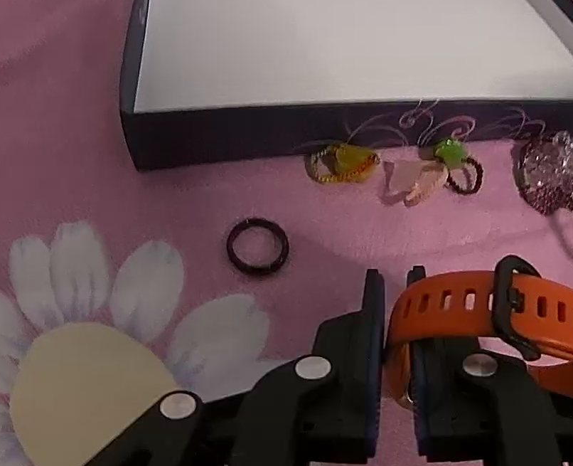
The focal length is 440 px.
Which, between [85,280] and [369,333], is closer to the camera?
[369,333]

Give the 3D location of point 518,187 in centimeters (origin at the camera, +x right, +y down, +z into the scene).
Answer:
(10.9, -2.0, 18.4)

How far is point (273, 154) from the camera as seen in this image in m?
0.177

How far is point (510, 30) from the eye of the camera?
254 mm

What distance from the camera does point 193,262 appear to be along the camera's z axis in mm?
154

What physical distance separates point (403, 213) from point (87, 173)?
0.132 meters

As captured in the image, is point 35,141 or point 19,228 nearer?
point 19,228

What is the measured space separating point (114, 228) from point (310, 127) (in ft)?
0.281

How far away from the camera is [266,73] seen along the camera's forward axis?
0.203m

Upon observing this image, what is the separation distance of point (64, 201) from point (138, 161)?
0.036m

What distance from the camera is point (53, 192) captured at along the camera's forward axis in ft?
0.530

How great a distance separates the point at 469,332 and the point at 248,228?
0.325 feet

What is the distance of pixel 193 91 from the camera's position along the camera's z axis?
7.57 inches

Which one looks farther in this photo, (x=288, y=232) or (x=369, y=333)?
(x=288, y=232)

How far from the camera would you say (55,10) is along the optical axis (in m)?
0.223

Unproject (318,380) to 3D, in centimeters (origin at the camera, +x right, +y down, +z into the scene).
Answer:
(0.5, 2.7, 7.6)

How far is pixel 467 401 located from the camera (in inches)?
2.70

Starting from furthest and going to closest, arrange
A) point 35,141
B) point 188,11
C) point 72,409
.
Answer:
point 188,11 > point 35,141 > point 72,409

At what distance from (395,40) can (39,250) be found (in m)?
0.213

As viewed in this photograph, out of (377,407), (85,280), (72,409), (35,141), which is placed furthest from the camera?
(35,141)

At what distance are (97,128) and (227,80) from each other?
2.60 inches

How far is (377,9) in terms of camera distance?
0.798ft

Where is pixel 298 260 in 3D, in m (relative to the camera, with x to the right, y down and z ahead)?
(0.004, 0.010, 0.158)
